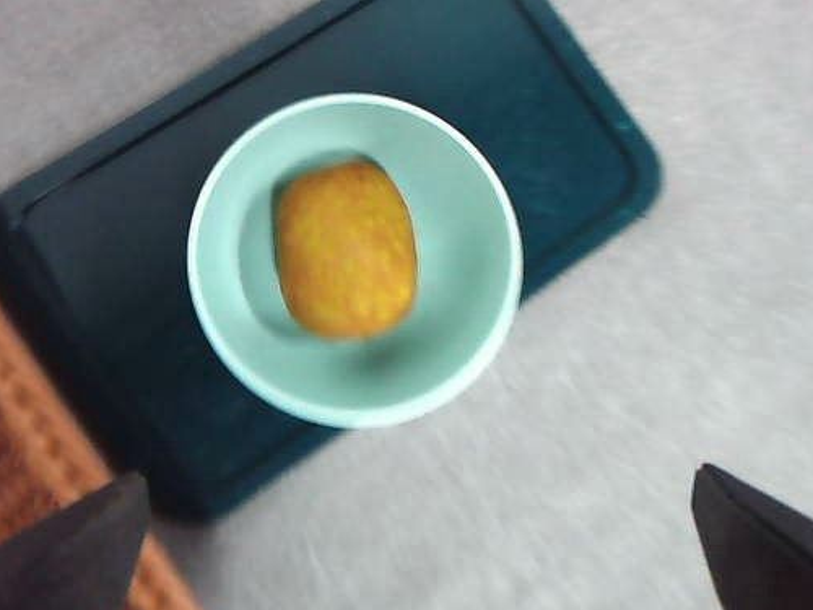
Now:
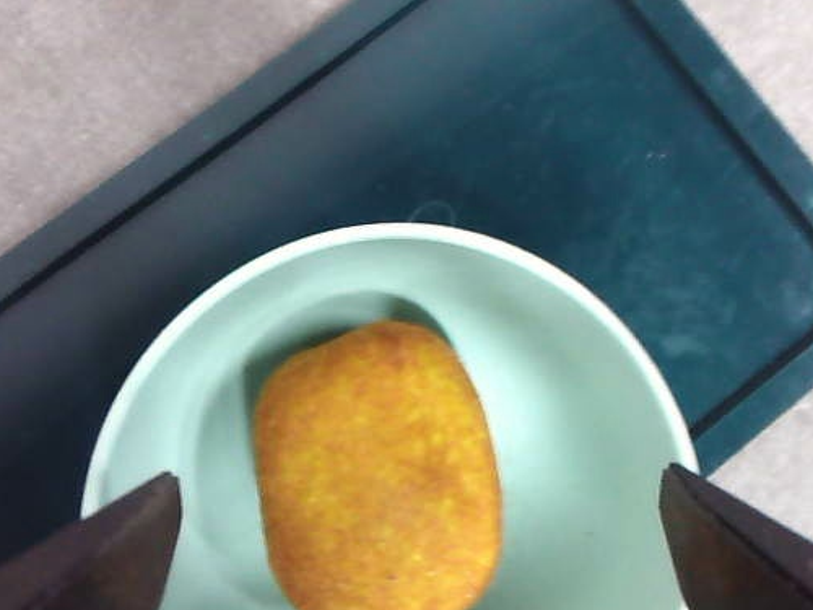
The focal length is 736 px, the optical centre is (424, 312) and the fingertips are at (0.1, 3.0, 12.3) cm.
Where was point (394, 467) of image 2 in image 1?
[356, 231]
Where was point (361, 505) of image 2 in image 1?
[337, 248]
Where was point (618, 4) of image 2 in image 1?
out of view
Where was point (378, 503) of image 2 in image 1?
[346, 249]
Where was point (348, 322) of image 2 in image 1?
[333, 166]
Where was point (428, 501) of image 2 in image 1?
[375, 252]
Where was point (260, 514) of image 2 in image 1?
[276, 269]
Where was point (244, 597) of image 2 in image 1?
[265, 327]
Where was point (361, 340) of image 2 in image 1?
[340, 168]
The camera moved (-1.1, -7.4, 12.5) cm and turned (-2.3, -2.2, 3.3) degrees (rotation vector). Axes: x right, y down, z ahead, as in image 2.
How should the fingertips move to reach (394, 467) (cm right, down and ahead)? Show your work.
Match in image 1: (356, 231)
Lens distortion: small
Corrected for the turn = (356, 231) rotated by (2.3, 2.2, -3.3) degrees = (379, 204)
Shift in y = 204 − 467 = -263 px
Pixels from centre = 204 − 312 = -108 px
Depth = (focal length × move down − pixels from centre × move ahead) ÷ shift = (736 × (-7.4) − (-108) × 12.5) ÷ (-263) = (-5446.4 − (-1350)) ÷ (-263) = -4096.4 ÷ (-263) = 15.6 cm
Right of the camera = (x − centre x) × depth ÷ focal length = (394 − 424) × 15.6 ÷ 736 = -0.6 cm
Down from the camera = (y − centre y) × depth ÷ focal length = (467 − 312) × 15.6 ÷ 736 = 3.3 cm
Offset = (right, down, depth) − fingertips = (-0.6, 3.3, 15.6) − (0.1, 3.0, 12.3) = (-0.7, 0.3, 3.3) cm
Would closing now pinch that exact spot? no
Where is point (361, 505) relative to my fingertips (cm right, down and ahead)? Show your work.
Match in image 1: (337, 248)
Lens distortion: small
Corrected for the turn = (337, 248) rotated by (2.3, 2.2, -3.3) degrees = (361, 223)
Shift in y = 223 − 505 = -282 px
Pixels from centre = 223 − 312 = -89 px
Depth = (focal length × move down − pixels from centre × move ahead) ÷ shift = (736 × (-7.4) − (-89) × 12.5) ÷ (-282) = (-5446.4 − (-1112.5)) ÷ (-282) = -4333.9 ÷ (-282) = 15.4 cm
Right of the camera = (x − centre x) × depth ÷ focal length = (361 − 424) × 15.4 ÷ 736 = -1.3 cm
Down from the camera = (y − centre y) × depth ÷ focal length = (505 − 312) × 15.4 ÷ 736 = 4.0 cm
Offset = (right, down, depth) − fingertips = (-1.3, 4.0, 15.4) − (0.1, 3.0, 12.3) = (-1.4, 1.0, 3.1) cm
Would closing now pinch that exact spot? no
